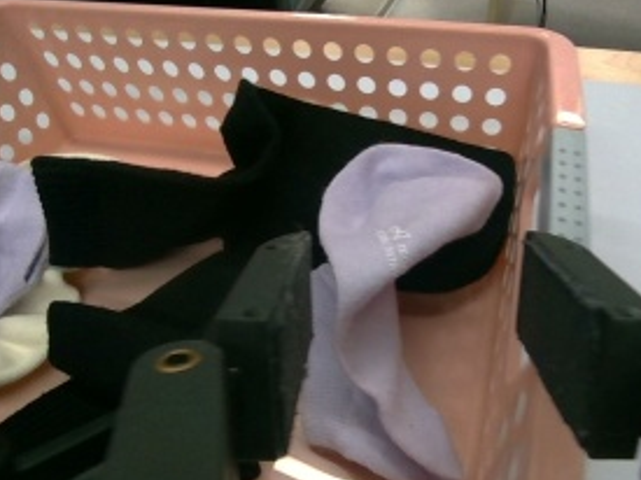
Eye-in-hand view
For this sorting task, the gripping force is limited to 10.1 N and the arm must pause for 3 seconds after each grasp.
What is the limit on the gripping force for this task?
The gripping force is limited to 10.1 N.
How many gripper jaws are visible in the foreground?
Two gripper jaws are visible.
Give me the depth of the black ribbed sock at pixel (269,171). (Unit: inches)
About 8.5 inches.
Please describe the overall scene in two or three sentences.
A pink plastic basket with rows of round holes in its walls holds several socks in black, lilac and cream. The dark jaws of a gripper extend into the view from the lower part of the photo, on either side of a lilac sock.
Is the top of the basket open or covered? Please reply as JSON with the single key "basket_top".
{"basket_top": "open"}
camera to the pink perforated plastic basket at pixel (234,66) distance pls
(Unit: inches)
About 10.1 inches.
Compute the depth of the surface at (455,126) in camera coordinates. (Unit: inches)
About 9.3 inches.
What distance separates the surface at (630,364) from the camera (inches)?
About 2.6 inches.
